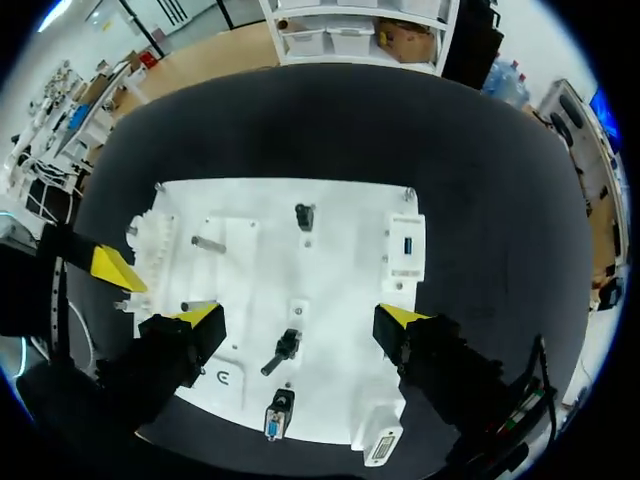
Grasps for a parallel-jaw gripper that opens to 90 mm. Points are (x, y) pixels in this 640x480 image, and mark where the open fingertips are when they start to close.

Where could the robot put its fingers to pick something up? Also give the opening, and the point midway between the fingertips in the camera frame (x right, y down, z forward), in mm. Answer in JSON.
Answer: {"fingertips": [[211, 306], [241, 204]], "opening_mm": 89, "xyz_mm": [-68, 17, 161]}

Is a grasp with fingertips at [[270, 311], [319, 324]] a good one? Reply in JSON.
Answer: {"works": false, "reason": "misses"}

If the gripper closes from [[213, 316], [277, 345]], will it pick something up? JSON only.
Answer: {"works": false, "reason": "finger_hits_object"}

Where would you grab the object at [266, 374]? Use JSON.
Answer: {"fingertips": [[264, 340], [312, 354]]}

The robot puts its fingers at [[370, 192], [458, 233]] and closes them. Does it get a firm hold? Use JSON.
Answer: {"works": false, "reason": "slips"}

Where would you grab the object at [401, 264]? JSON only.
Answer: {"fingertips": [[369, 249], [430, 252]]}

